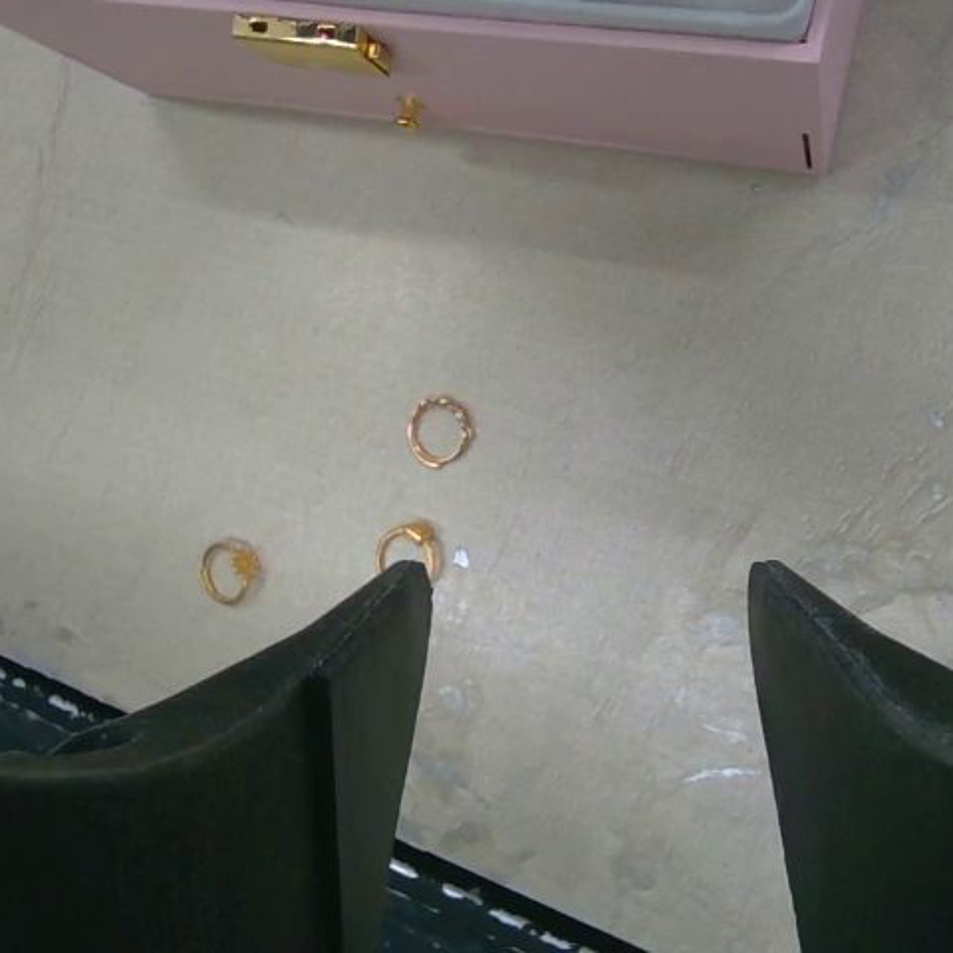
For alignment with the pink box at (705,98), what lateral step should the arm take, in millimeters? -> right: 26 mm
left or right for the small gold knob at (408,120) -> left
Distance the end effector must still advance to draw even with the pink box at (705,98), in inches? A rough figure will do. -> 4 in
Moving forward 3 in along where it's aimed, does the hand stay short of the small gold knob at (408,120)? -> yes
